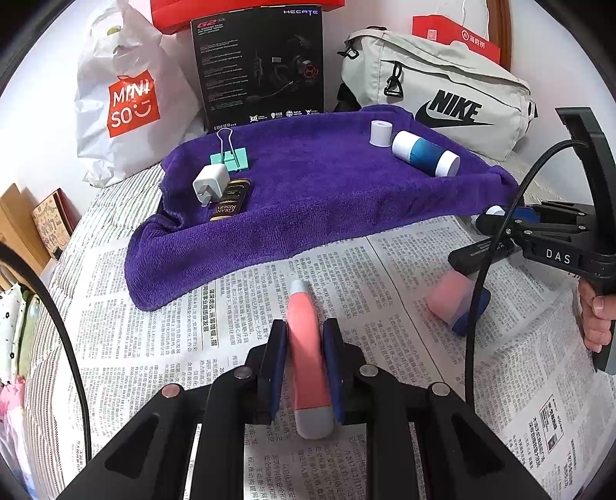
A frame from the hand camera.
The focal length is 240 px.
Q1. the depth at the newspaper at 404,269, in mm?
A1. around 150 millimeters

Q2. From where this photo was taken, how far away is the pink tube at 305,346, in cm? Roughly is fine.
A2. around 11 centimeters

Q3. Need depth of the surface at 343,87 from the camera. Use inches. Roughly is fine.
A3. around 15 inches

